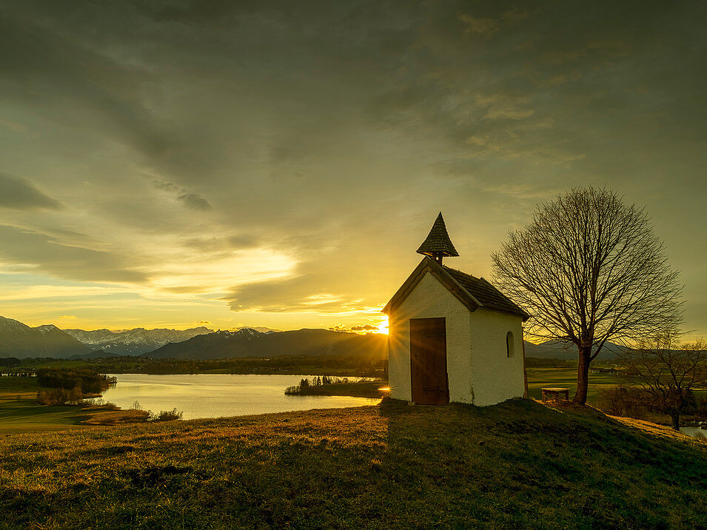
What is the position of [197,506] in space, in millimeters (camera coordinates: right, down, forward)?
(-2751, 4264, 7049)

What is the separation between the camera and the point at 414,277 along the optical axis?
19.6 meters

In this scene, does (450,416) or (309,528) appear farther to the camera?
(450,416)

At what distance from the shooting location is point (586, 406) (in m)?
24.7

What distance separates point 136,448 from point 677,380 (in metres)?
48.8

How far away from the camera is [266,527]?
6.90 metres

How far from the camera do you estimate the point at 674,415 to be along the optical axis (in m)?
36.4

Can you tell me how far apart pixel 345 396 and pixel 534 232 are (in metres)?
55.6

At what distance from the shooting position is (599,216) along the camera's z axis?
24.8m

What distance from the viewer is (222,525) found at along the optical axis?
6.66 meters

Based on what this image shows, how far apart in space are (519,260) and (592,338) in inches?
248

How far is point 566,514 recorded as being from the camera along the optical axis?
9.38 metres

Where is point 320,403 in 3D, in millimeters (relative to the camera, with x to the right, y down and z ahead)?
(-4830, 20420, 59540)

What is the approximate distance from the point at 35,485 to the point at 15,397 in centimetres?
6622

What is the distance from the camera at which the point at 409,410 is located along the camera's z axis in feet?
55.6

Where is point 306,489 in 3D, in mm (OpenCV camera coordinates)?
(-974, 4611, 8265)

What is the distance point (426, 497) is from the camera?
28.9ft

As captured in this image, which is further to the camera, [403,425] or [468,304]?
[468,304]

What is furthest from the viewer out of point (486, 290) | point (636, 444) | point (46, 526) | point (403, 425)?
point (486, 290)

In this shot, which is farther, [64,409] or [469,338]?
[64,409]

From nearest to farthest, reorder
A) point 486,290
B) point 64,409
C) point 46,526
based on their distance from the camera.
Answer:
point 46,526
point 486,290
point 64,409

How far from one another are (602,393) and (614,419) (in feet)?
102

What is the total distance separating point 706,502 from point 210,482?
14.1 metres
